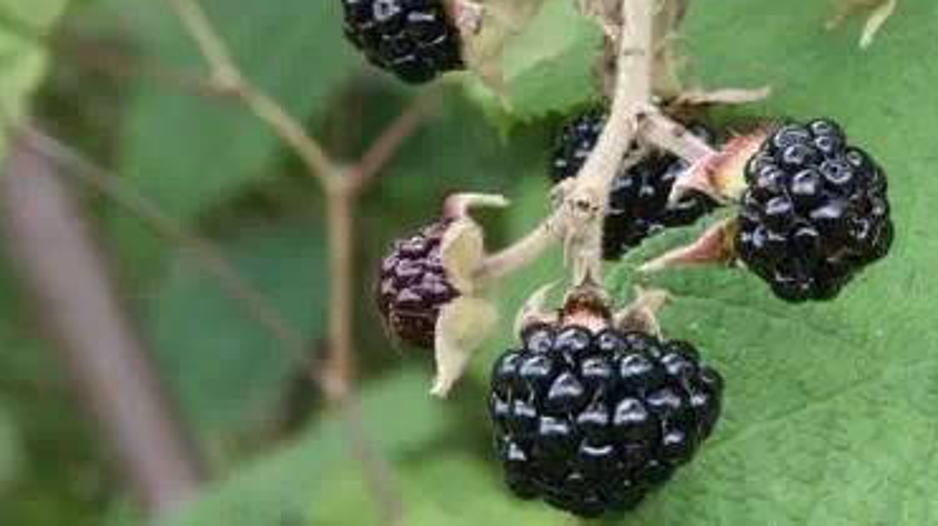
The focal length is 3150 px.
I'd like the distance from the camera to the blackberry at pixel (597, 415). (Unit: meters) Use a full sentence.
In this image, the depth of the blackberry at pixel (597, 415) is roughly 0.235 meters.

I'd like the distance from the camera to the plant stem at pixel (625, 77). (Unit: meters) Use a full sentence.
In this image, the depth of the plant stem at pixel (625, 77) is roughly 0.256 meters.

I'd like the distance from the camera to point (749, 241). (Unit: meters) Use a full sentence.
In this image, the depth of point (749, 241) is roughly 0.244 meters.

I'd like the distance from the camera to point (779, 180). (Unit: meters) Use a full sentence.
In this image, the depth of point (779, 180) is roughly 0.243 meters.

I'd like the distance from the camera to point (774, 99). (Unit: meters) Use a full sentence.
In this image, the depth of point (774, 99) is roughly 0.285 meters.

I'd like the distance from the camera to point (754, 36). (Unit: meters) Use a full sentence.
In this image, the depth of point (754, 36) is roughly 0.293 meters.

